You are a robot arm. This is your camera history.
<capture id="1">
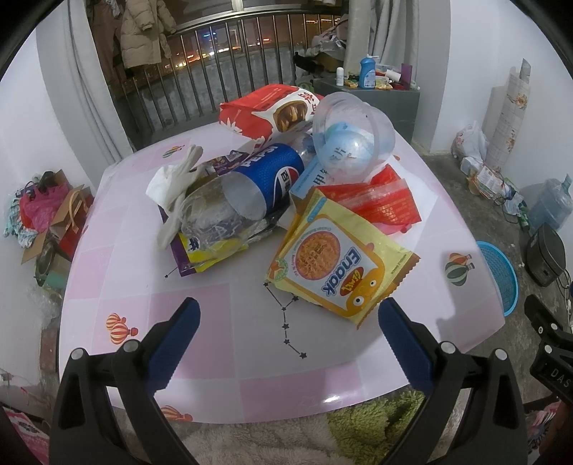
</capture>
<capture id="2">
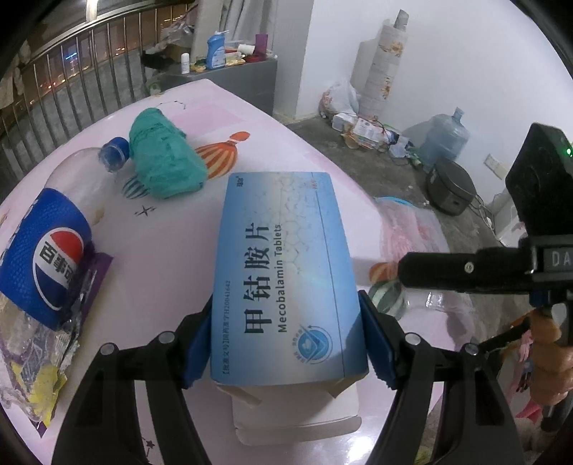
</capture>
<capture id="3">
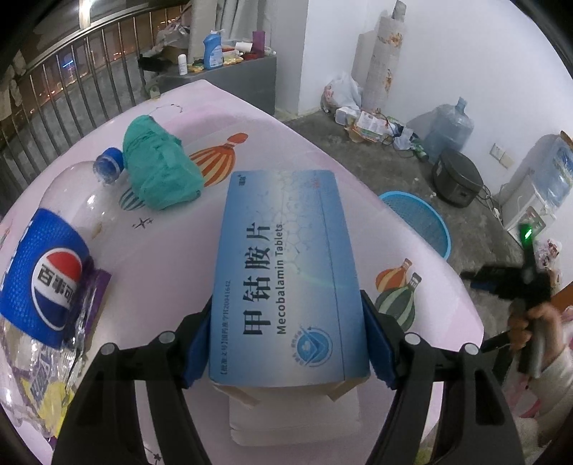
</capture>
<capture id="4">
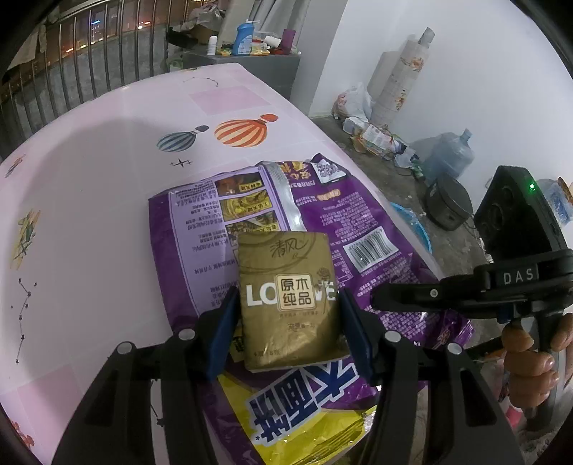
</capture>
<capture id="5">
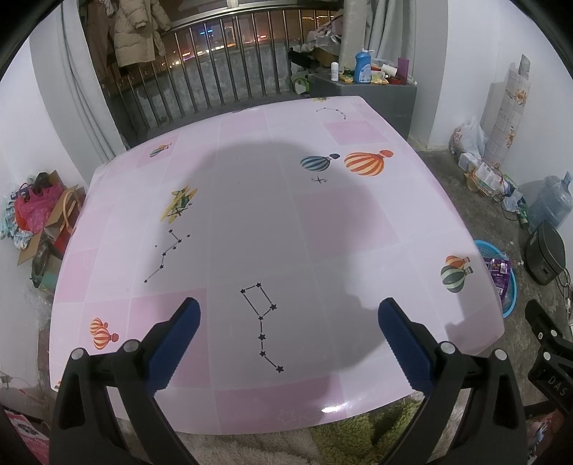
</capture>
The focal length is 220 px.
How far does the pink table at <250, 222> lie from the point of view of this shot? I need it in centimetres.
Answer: 24.2 centimeters
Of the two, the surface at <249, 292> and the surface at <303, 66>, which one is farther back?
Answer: the surface at <303, 66>
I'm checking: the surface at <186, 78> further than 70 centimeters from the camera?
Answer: yes
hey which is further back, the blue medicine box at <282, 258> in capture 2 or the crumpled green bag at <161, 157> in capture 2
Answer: the crumpled green bag
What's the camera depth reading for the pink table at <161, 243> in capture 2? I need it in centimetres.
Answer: 13.9 centimeters
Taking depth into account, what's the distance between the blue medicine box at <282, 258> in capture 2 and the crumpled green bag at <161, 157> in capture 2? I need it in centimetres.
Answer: 12.5 centimeters
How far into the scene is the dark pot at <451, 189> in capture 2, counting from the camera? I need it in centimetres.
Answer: 81.6 centimeters
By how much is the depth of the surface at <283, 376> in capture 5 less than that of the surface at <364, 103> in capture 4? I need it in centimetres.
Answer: 108.0 centimeters
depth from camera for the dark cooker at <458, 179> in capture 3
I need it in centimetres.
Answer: 75.2 centimeters
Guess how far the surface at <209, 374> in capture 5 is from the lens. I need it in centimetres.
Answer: 15.0 centimeters
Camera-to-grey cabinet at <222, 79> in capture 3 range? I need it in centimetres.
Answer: 75.1 centimeters
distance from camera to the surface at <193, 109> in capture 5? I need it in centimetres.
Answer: 190.5 centimeters
